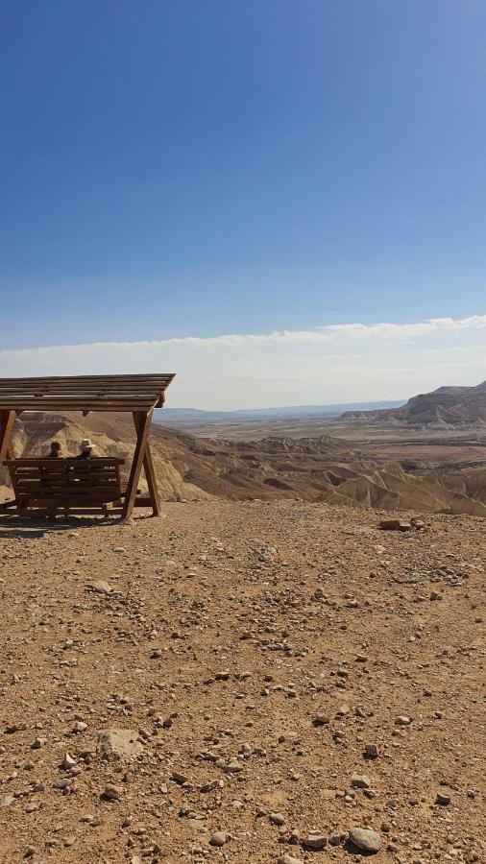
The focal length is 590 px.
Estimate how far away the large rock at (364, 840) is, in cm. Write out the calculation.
Edges: (348, 840), (381, 840)
Physical span ≈ 20.1 cm
Span in the image = 381 − 348 = 33 px
Depth = focal length × physical span ÷ span in the image = 590 × 20.1 ÷ 33 = 359.4 cm
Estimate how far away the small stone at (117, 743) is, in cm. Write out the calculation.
Edges: (97, 745), (142, 745)
Physical span ≈ 34.4 cm
Span in the image = 142 − 97 = 45 px
Depth = focal length × physical span ÷ span in the image = 590 × 34.4 ÷ 45 = 451.0 cm
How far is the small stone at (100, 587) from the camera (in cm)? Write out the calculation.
Edges: (86, 586), (113, 589)
Physical span ≈ 36.1 cm
Span in the image = √((113 − 86)² + (589 − 586)²) = 27 px
Depth = focal length × physical span ÷ span in the image = 590 × 36.1 ÷ 27 = 788.9 cm
